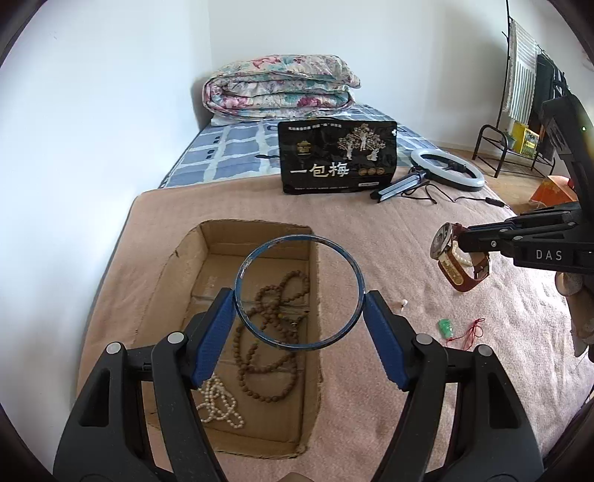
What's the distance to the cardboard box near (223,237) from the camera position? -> Approximately 314 mm
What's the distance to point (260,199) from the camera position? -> Approximately 446 mm
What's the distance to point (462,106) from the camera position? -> Approximately 1404 mm
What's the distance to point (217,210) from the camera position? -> Approximately 421 mm
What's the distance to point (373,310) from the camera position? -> Approximately 98 mm
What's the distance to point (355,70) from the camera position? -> Approximately 1234 mm
